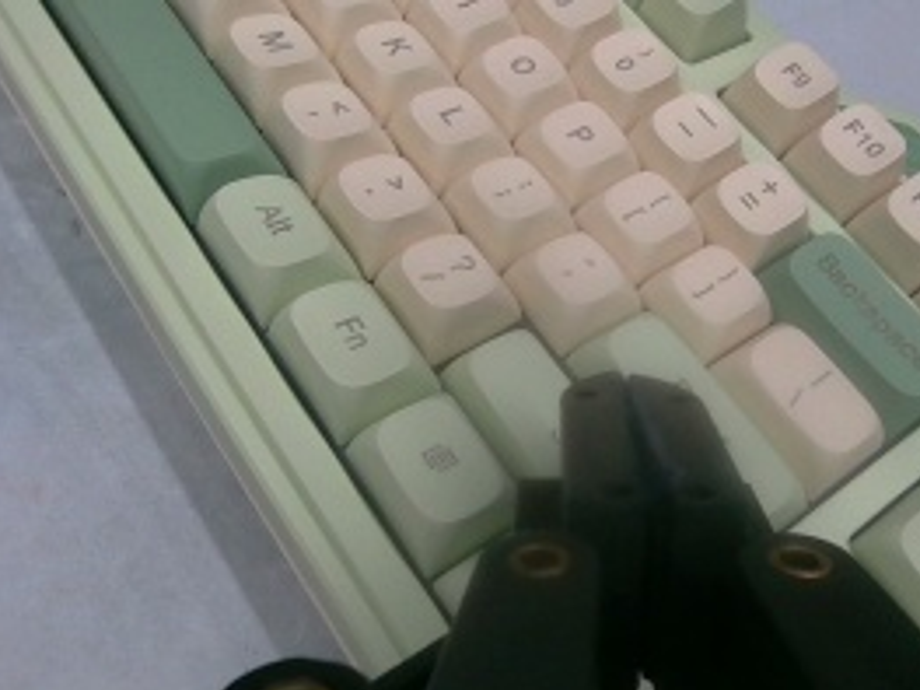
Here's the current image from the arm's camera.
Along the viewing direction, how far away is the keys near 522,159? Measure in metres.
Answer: 0.133
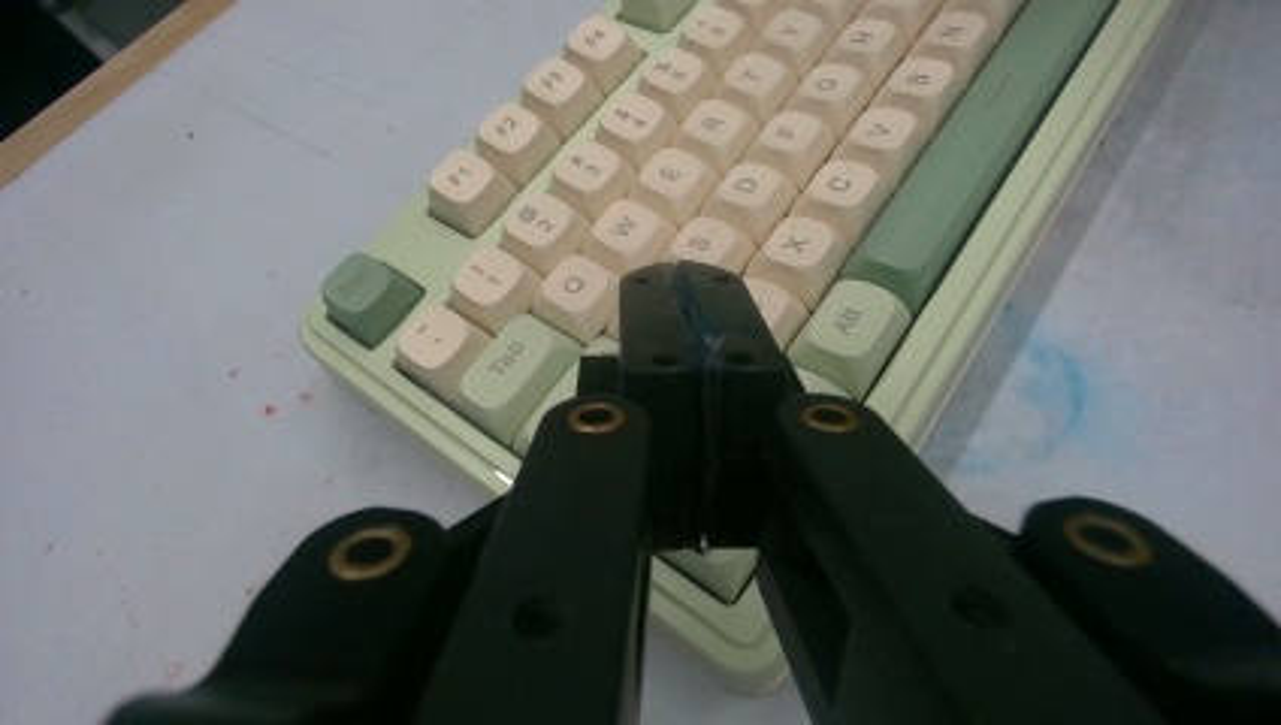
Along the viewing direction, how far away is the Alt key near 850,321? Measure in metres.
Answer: 0.132
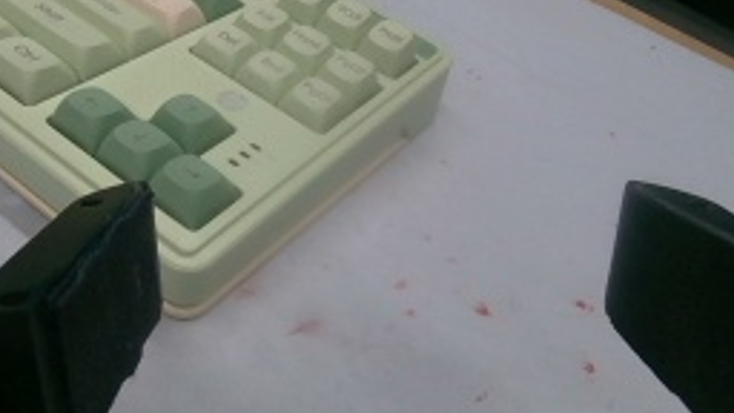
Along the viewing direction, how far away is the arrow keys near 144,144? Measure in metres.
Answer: 0.168
